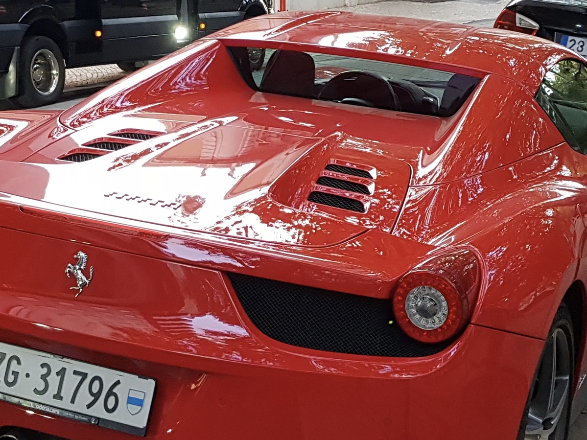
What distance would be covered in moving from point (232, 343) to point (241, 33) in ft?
5.97

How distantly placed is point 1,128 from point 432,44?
4.49 ft

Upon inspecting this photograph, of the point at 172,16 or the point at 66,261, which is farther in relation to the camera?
the point at 172,16

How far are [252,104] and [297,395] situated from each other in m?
1.50

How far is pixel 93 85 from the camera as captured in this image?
48.1ft

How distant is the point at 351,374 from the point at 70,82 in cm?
1279

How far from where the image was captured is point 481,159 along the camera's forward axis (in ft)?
10.6

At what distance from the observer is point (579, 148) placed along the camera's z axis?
3794mm

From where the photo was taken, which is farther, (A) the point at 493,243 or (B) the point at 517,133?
(B) the point at 517,133

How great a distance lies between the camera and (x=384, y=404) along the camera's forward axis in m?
2.46

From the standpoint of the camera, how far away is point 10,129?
357 cm

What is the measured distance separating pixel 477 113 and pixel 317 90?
0.72 metres

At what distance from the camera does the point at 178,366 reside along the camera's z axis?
2.54 metres

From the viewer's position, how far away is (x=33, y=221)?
2740 mm

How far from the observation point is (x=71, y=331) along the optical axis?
2.63m

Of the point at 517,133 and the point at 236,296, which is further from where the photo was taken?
the point at 517,133

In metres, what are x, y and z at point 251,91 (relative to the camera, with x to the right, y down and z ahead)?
(-0.14, -0.42, 4.00)

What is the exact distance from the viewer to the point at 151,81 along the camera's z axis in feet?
13.1

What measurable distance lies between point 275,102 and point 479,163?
2.83 ft

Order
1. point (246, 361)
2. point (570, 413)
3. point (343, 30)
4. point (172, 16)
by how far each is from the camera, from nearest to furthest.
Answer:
point (246, 361) < point (570, 413) < point (343, 30) < point (172, 16)

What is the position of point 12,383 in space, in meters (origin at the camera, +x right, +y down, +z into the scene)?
(-0.62, 0.36, 2.74)

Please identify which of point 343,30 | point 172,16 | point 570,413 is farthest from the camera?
point 172,16

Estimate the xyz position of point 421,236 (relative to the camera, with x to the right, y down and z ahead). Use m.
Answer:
(0.28, 0.04, 2.72)
